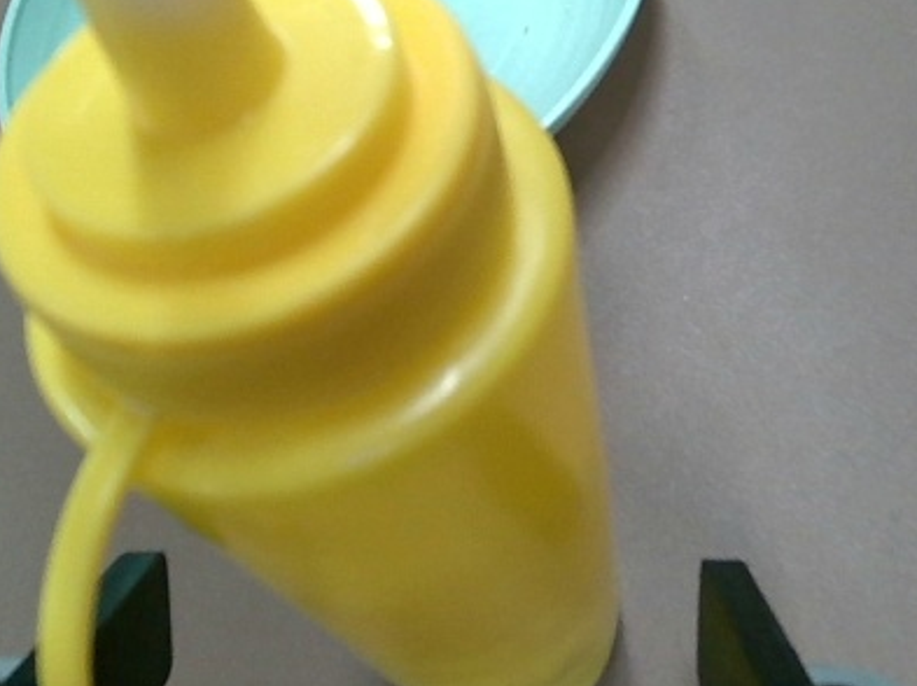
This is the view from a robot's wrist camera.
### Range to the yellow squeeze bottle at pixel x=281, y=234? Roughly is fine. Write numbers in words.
Seven centimetres

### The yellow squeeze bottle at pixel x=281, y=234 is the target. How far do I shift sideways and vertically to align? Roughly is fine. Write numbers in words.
One centimetre to the left; seven centimetres up

